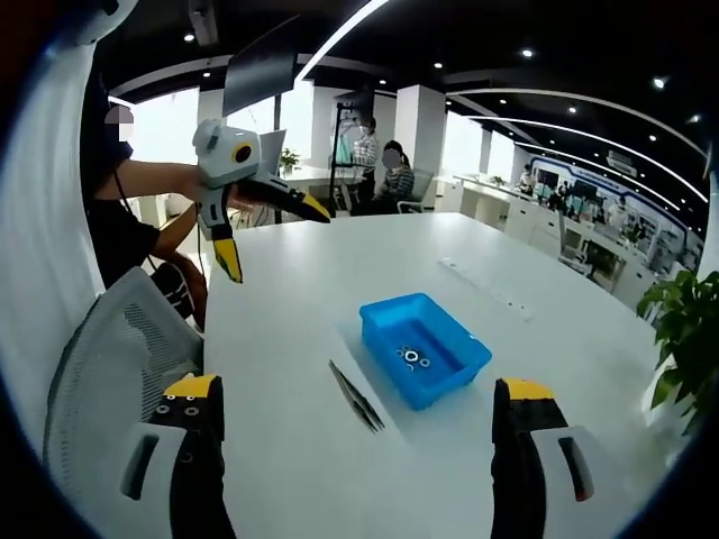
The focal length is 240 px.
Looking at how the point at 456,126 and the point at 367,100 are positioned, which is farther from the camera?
the point at 456,126

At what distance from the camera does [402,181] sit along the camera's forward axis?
87.53 inches

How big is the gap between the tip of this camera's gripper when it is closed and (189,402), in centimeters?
9.4

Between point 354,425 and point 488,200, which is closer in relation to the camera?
point 354,425

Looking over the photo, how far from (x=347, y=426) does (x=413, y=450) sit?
0.262 feet

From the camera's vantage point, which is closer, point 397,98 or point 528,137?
point 397,98

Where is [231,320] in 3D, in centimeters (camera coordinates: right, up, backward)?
(-22.2, -7.9, -36.2)

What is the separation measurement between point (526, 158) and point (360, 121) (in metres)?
6.293

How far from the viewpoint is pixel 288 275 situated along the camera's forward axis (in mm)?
506

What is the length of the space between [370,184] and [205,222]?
256.4 cm

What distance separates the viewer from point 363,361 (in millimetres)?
319

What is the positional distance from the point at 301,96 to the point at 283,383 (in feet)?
15.134

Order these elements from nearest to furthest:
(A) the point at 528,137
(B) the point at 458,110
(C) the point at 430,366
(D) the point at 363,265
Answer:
(C) the point at 430,366 < (D) the point at 363,265 < (B) the point at 458,110 < (A) the point at 528,137

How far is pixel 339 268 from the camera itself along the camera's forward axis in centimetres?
55.1

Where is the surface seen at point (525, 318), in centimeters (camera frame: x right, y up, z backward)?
(35.2, -9.4, -41.5)

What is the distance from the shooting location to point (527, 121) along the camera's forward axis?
3426 mm

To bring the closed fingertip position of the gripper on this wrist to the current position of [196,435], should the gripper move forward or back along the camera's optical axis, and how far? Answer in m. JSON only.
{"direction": "back", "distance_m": 0.074}

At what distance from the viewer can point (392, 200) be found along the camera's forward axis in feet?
7.653

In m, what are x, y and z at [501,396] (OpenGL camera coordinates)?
(0.064, -0.056, -0.084)

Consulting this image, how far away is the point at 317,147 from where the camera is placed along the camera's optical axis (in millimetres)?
3824

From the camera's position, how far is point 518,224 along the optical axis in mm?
2213

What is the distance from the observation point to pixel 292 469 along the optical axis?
17.2 cm

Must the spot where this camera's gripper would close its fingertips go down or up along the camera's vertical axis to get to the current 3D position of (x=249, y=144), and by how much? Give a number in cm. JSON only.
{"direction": "up", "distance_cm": 21.4}

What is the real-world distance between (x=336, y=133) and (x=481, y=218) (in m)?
2.458

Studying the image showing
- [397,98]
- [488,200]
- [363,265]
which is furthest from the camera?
[397,98]

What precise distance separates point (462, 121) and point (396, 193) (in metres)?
3.850

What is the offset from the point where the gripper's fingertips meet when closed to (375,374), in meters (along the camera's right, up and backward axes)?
(0.016, -0.072, -0.173)
